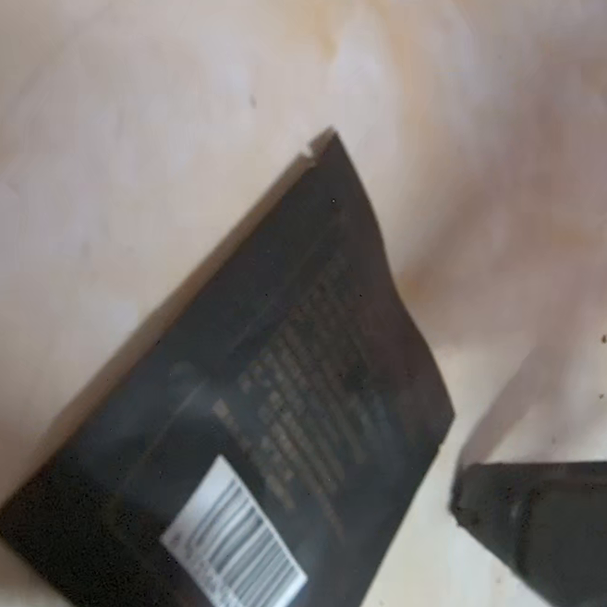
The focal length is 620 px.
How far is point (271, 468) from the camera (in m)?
0.114
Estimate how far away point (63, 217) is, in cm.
8.4
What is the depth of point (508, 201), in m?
0.171
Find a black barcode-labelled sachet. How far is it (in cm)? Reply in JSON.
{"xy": [223, 540], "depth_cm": 10.9}
